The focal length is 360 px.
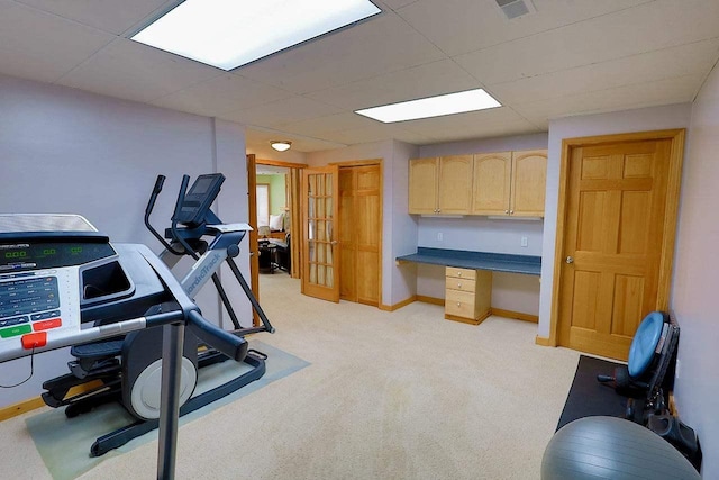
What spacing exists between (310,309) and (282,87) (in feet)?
10.3

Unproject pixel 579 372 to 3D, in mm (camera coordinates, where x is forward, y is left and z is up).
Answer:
(3096, -1880, -1135)

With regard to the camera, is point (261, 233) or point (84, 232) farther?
point (261, 233)

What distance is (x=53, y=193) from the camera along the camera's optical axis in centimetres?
253

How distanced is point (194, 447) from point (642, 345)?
316cm

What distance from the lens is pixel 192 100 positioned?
2.84 m

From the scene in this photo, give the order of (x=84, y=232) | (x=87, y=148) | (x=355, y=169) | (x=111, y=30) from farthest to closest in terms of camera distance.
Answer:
(x=355, y=169) > (x=87, y=148) > (x=111, y=30) > (x=84, y=232)

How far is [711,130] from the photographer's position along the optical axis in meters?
2.08

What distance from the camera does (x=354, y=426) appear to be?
93.0 inches

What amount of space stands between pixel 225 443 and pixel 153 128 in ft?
8.18

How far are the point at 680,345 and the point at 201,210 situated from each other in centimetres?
343

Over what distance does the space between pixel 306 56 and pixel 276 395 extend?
91.6 inches

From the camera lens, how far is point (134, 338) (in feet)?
7.36

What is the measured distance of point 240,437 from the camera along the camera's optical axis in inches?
88.4

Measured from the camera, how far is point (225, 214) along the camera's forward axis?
3.58 meters

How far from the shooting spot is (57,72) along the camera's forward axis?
2.26m

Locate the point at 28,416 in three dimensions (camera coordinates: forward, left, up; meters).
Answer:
(2.46, 2.25, -1.20)

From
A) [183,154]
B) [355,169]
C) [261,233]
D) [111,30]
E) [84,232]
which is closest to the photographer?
[84,232]

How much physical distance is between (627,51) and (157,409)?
3.44m

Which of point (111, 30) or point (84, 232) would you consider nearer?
point (84, 232)

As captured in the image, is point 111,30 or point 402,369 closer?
point 111,30

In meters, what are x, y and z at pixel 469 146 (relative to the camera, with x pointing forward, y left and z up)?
(4.64, -1.40, 1.20)

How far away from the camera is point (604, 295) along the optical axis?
3373 mm
